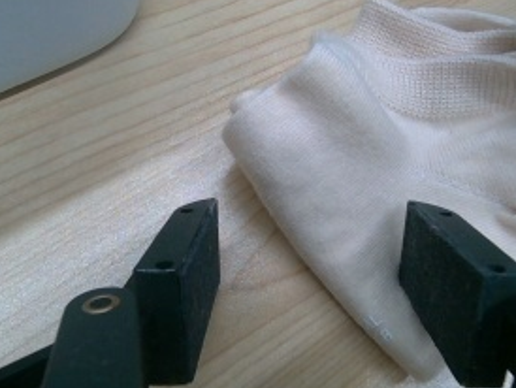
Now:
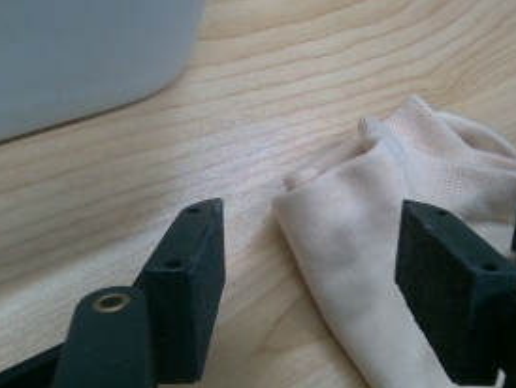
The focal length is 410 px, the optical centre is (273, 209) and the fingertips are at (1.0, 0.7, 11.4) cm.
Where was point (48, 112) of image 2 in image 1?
out of view
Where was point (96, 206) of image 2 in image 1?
[54, 163]
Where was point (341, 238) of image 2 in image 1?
[296, 158]
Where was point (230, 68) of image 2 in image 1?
[190, 10]
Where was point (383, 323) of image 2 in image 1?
[360, 247]
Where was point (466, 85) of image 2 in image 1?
out of view
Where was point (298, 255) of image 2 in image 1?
[255, 186]
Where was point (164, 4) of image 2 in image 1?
out of view
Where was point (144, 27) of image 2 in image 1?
out of view
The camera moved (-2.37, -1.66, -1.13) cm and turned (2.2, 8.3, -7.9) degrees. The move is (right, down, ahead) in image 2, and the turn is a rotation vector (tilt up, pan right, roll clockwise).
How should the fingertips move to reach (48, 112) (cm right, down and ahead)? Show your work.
Same point in image 1: out of view, so can't triangulate
Estimated depth ≈ 11.6 cm
Right of the camera = (x − centre x) × depth ÷ focal length = (48 − 273) × 11.6 ÷ 410 = -6.4 cm
Down from the camera = (y − centre y) × depth ÷ focal length = (112 − 209) × 11.6 ÷ 410 = -2.7 cm
From the fingertips = (right, down, depth) − fingertips = (-6.4, -2.7, 11.6) − (1.0, 0.7, 11.4) = (-7.4, -3.4, 0.2) cm
Between the fingers? no
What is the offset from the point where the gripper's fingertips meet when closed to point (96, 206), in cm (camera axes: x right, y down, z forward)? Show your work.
Same point in image 1: (54, 163)
Lens distortion: small
With the camera's turn undone = (54, 163) rotated by (-2.2, -8.3, 7.9) degrees = (-19, 139)
Disparity in x = -19 − 96 = -115 px
Pixels from centre = -19 − 273 = -292 px
Depth = (focal length × move right − pixels from centre × move ahead) ÷ disparity = (410 × (-2.37) − (-292) × (-1.13)) ÷ (-115) = (-971.7 − 329.96) ÷ (-115) = -1301.66 ÷ (-115) = 11.3 cm
Right of the camera = (x − centre x) × depth ÷ focal length = (96 − 273) × 11.3 ÷ 410 = -4.9 cm
Down from the camera = (y − centre y) × depth ÷ focal length = (206 − 209) × 11.3 ÷ 410 = -0.1 cm
From the fingertips = (right, down, depth) − fingertips = (-4.9, -0.1, 11.3) − (1.0, 0.7, 11.4) = (-5.9, -0.8, -0.1) cm
Between the fingers? no
